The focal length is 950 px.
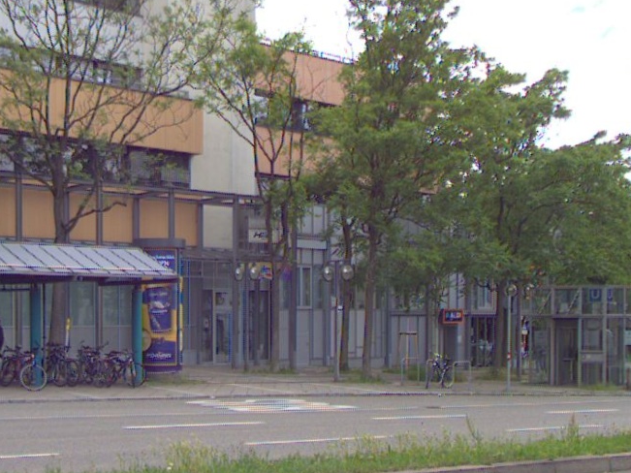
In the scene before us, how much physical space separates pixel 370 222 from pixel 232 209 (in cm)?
728

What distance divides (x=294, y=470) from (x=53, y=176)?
917 inches

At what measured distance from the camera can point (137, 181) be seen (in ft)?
117

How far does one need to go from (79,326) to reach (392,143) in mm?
14035

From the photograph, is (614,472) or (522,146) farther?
(522,146)

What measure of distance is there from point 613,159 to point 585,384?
13.8 meters

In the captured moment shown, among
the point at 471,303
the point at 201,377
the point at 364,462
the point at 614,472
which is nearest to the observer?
the point at 364,462

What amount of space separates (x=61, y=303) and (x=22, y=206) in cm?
383

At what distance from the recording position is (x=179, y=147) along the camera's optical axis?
4097 cm

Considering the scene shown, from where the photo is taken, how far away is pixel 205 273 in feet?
135

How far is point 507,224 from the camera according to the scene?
41.6 metres

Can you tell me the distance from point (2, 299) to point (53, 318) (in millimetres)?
5205

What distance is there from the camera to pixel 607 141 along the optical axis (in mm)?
46526

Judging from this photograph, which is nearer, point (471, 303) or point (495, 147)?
point (495, 147)

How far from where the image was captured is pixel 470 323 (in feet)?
180

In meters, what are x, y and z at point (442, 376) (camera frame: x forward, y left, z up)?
(32.52, -4.08, -4.49)

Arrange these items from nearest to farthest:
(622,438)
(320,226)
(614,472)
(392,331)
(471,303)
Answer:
(614,472)
(622,438)
(320,226)
(392,331)
(471,303)

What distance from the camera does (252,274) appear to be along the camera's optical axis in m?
42.8

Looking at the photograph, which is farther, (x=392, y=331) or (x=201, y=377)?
(x=392, y=331)

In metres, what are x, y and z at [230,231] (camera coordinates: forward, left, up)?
(38.94, 3.50, 0.23)

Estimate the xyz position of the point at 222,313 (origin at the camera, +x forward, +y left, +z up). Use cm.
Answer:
(4181, 413, -323)

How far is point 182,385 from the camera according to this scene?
24.8m

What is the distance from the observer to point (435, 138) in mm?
36592
